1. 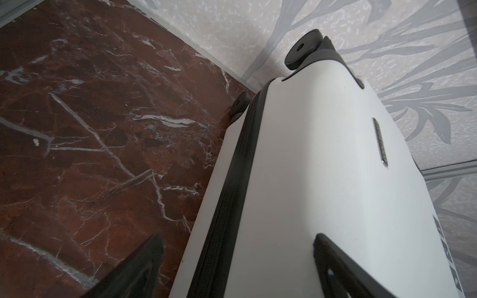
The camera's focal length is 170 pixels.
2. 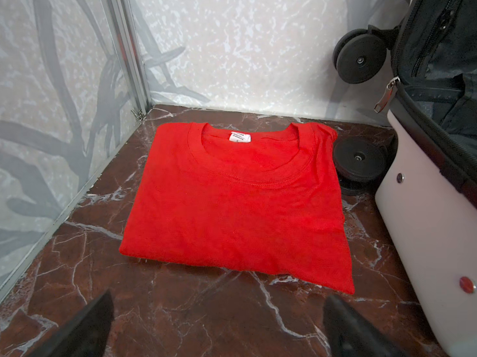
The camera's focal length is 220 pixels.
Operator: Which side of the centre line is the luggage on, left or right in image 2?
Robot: Right
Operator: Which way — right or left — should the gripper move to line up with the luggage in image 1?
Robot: Right
